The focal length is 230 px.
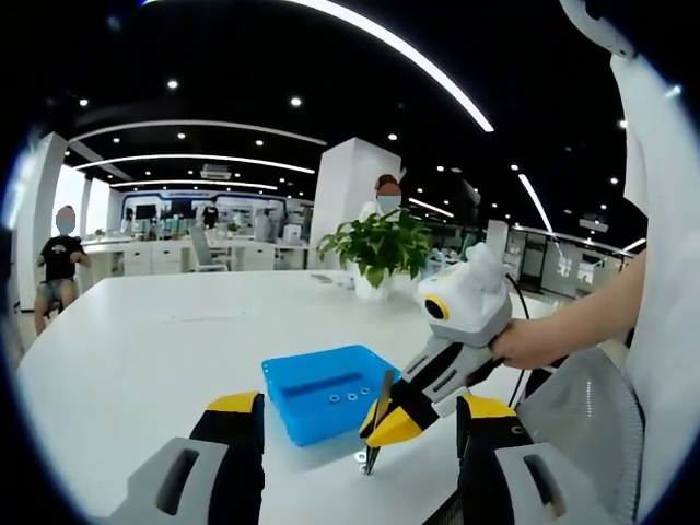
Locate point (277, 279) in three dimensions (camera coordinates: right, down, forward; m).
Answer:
(-0.369, -0.025, 0.964)

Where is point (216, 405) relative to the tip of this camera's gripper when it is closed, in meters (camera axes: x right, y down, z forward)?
(-0.070, -0.004, -0.037)

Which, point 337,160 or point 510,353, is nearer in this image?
point 510,353

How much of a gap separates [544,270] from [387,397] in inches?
228.53

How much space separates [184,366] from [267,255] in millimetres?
2482

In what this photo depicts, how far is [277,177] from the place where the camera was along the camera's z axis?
442.4 centimetres

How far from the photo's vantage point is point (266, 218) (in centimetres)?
304.2

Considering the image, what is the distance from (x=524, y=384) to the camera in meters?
0.344

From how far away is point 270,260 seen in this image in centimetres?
260.1

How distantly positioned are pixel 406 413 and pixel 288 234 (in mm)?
3374

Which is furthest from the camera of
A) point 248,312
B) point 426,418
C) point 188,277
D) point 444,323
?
point 188,277

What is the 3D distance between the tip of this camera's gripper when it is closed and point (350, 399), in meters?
0.210

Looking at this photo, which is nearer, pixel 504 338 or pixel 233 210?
pixel 504 338

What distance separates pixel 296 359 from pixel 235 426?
0.789ft

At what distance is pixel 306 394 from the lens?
29.4 centimetres

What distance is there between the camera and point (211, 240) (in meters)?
2.176

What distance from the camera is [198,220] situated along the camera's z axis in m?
3.939

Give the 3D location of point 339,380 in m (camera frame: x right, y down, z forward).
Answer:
(-0.034, 0.149, 0.340)

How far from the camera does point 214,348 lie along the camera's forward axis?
36.1cm

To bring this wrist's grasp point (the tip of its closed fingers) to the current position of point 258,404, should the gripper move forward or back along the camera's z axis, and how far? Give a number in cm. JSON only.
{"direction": "back", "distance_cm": 2.4}

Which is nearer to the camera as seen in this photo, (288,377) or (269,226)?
(288,377)

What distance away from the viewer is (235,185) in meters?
4.258

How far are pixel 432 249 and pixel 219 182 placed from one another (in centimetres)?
522.9

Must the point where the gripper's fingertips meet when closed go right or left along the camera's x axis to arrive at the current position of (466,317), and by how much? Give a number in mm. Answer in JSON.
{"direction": "right", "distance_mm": 80}

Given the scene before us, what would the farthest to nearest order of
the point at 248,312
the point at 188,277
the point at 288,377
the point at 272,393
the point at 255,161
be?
the point at 255,161 > the point at 188,277 > the point at 248,312 > the point at 288,377 > the point at 272,393

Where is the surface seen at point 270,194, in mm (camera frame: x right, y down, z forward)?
(-2020, -2027, 4564)

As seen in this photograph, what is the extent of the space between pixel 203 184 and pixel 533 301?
5.934 m
